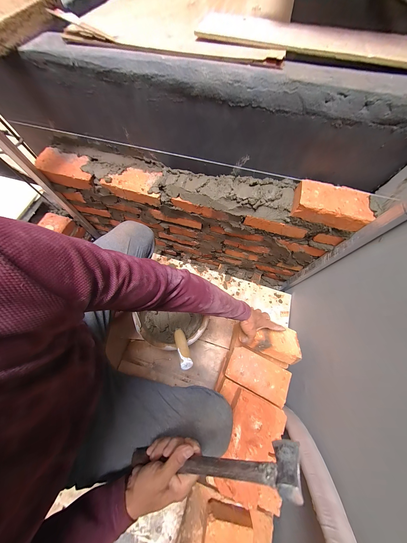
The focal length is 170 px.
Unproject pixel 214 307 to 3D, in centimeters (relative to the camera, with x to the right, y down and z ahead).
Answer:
(2.7, 8.5, 41.3)

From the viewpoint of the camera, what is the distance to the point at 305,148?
427 mm

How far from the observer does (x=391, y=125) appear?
355 millimetres

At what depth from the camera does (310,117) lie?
1.219 ft

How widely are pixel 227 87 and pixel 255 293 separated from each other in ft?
2.171

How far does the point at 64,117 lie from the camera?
47.8 centimetres

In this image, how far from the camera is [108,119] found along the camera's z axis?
0.467 meters

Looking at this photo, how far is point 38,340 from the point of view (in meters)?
0.157

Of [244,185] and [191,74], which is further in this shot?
[244,185]

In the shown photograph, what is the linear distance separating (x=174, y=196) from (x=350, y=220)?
47.3 centimetres

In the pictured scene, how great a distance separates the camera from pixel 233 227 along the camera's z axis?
1.858 ft

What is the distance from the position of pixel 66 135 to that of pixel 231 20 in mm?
529

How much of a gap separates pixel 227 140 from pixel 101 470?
2.509 feet

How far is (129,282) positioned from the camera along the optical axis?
0.235 m

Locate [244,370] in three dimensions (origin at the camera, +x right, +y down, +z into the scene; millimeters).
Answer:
(124, 302, 531)

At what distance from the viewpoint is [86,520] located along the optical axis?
0.860 feet

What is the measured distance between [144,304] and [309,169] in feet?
1.744

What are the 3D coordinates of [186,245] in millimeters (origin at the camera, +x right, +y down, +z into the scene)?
(-76, -115, 762)

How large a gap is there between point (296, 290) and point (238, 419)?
1.764ft

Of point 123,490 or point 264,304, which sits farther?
point 264,304

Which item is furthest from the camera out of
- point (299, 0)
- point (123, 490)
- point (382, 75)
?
point (299, 0)

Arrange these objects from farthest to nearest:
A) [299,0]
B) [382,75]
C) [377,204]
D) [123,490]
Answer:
1. [299,0]
2. [377,204]
3. [382,75]
4. [123,490]

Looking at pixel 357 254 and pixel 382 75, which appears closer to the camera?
pixel 382 75
